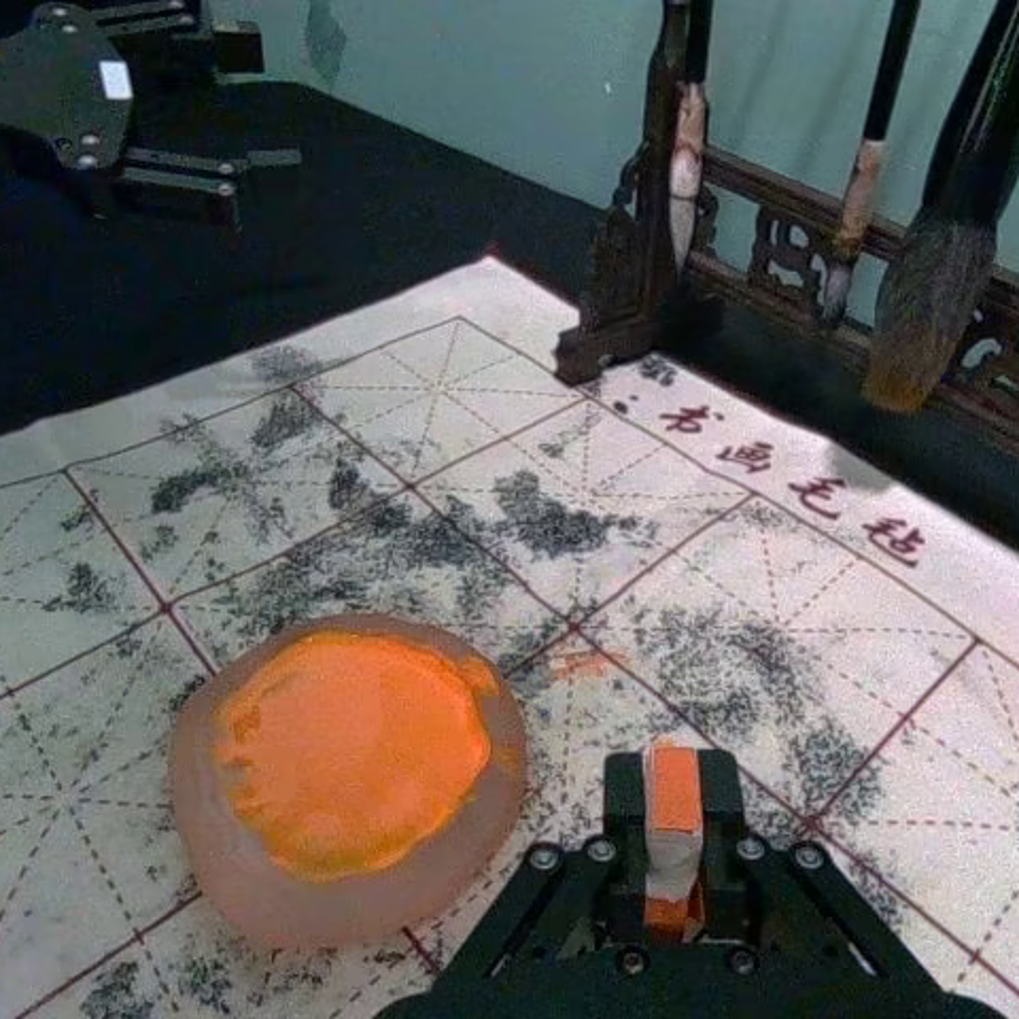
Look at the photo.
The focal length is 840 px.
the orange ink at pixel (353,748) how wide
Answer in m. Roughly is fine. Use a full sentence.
From the image, the width of the orange ink at pixel (353,748) is estimated at 0.07 meters.
